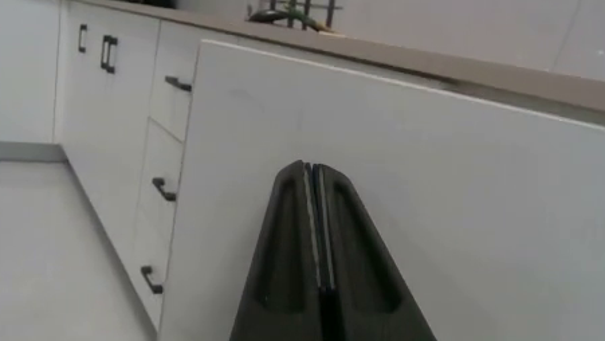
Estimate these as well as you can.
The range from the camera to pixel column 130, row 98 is 1151 millimetres.
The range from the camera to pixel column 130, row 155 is 1170 millimetres.
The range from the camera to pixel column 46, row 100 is 1892 millimetres.
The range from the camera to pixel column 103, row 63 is 1358 millimetres.
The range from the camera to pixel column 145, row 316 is 1216 millimetres.
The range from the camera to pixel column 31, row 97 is 1858 millimetres.
